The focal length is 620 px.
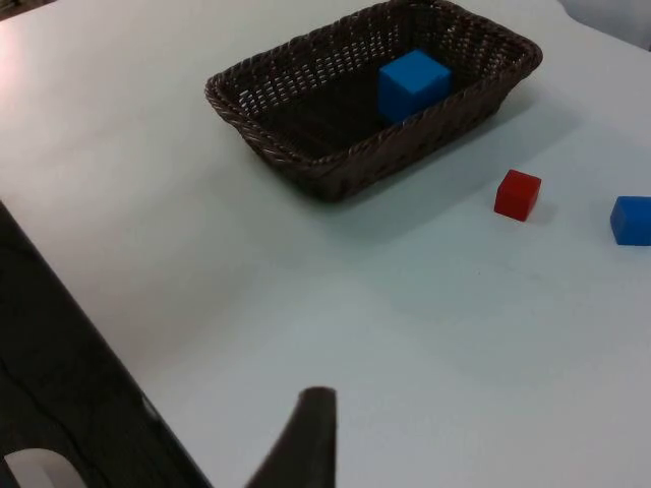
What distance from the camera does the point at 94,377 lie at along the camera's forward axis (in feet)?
4.487

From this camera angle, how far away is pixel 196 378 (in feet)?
1.482

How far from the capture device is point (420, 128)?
54.3cm

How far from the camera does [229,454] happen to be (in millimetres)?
411

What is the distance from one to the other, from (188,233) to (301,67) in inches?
8.73

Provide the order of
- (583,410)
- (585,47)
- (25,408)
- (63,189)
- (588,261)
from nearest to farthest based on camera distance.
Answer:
(583,410) < (588,261) < (63,189) < (585,47) < (25,408)

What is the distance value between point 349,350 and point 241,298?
10.1cm

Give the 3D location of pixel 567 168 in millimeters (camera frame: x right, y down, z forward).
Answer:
(230, -89, 593)

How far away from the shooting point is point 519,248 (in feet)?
1.725

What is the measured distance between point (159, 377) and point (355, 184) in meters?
0.236

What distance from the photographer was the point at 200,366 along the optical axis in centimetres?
45.8

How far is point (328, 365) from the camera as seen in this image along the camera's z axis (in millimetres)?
454

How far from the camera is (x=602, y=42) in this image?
0.743 m

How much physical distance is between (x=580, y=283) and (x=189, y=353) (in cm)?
31.1

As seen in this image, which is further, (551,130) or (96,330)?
(551,130)

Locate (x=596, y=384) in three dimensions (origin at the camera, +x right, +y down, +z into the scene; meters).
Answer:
(0.189, 0.086, 0.435)

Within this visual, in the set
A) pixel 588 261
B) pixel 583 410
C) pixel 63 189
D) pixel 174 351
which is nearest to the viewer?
pixel 583 410

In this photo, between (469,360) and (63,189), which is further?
(63,189)

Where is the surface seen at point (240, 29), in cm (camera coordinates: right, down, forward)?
(-10.7, -29.7, 79.8)

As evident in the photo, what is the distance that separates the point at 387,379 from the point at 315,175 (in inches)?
6.89

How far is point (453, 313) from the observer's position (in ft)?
1.580

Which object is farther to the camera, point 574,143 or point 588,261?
point 574,143

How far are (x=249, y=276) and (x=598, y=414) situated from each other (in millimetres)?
280
